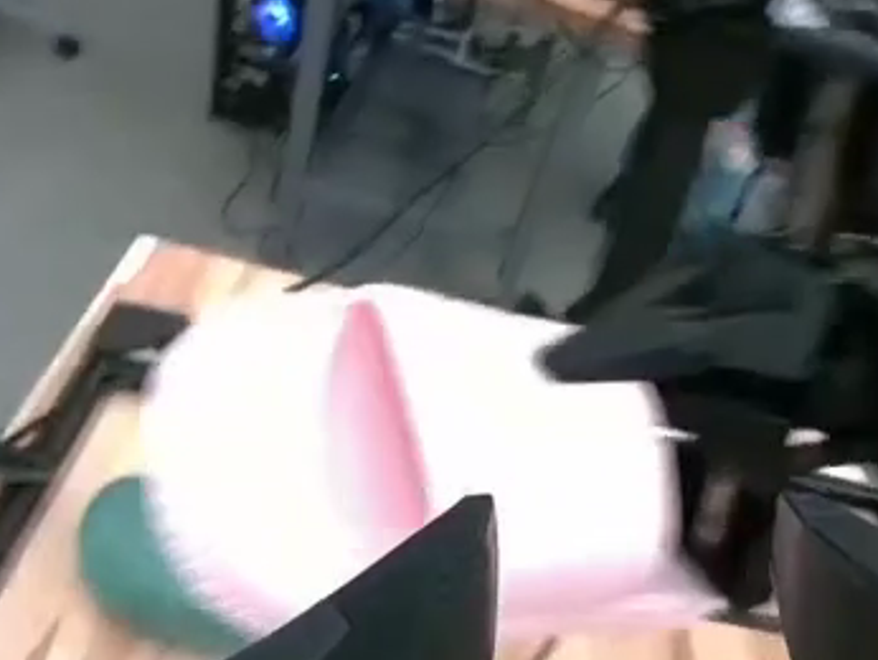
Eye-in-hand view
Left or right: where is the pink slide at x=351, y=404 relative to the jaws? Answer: left
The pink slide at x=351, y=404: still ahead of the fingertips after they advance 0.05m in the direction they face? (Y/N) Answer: Y
